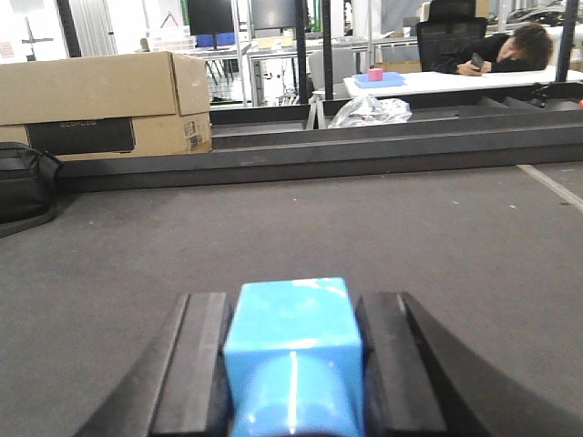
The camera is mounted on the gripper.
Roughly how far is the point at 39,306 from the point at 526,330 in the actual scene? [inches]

Approximately 24.3 in.

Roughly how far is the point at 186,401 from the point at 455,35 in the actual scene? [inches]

Approximately 123.7 in.

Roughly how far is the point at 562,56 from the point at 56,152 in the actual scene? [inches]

Approximately 73.1 in.

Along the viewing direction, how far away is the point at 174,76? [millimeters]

It's about 953 mm away.

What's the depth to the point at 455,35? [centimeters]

Roughly 283.7 cm.

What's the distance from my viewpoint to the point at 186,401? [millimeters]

The point at 186,401 sits about 77 mm away.

